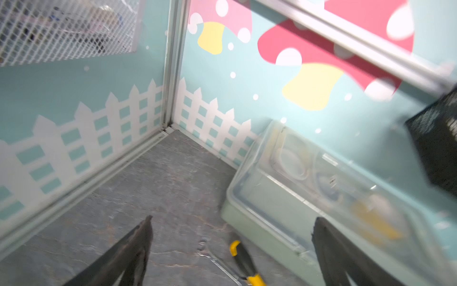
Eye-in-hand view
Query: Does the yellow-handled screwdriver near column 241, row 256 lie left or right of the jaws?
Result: Right
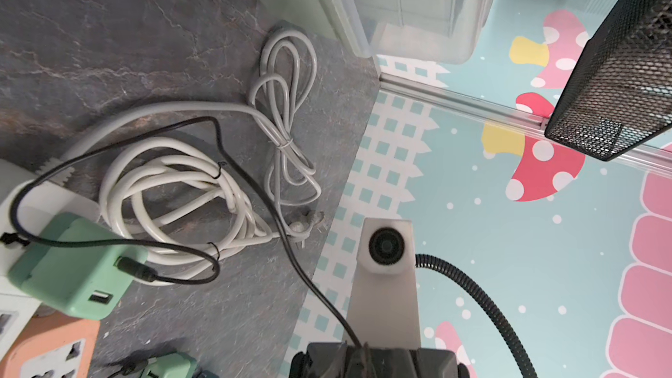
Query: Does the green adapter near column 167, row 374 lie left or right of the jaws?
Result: Left
